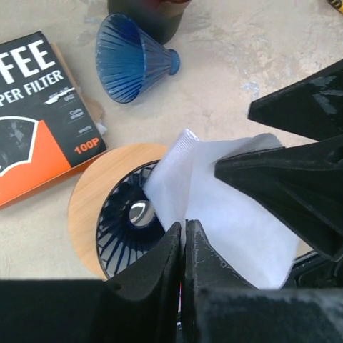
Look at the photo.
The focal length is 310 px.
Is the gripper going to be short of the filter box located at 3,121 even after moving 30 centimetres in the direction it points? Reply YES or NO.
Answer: NO.
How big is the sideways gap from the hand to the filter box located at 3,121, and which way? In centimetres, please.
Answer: left 18.1
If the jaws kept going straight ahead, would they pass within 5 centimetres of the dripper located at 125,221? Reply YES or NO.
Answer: NO.
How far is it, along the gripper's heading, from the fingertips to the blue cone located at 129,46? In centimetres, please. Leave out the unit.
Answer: 28.3
